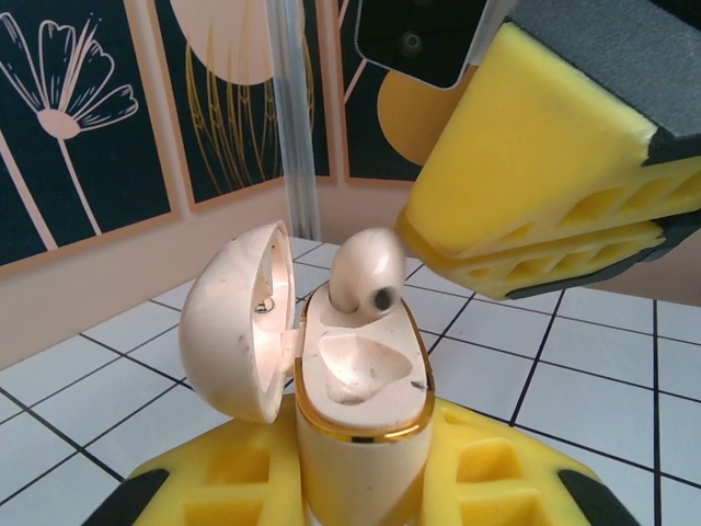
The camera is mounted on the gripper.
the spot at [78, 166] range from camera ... 510 millimeters.
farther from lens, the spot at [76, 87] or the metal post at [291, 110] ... The metal post at [291, 110].
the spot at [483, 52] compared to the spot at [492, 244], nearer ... The spot at [492, 244].
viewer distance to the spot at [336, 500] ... 65 millimeters.
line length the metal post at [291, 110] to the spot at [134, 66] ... 287 millimeters.
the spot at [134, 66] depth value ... 547 millimeters.
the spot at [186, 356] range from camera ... 65 millimeters.
